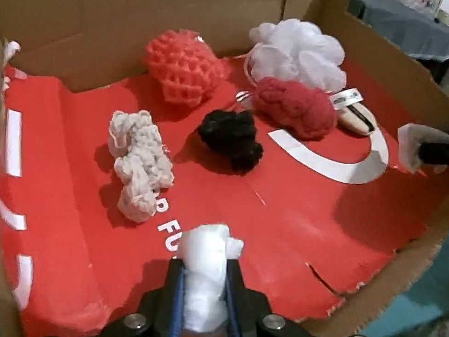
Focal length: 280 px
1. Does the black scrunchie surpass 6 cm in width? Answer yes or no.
No.
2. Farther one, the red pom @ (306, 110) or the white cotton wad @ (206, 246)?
The red pom.
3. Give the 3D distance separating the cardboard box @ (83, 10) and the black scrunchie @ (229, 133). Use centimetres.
15.4 cm.
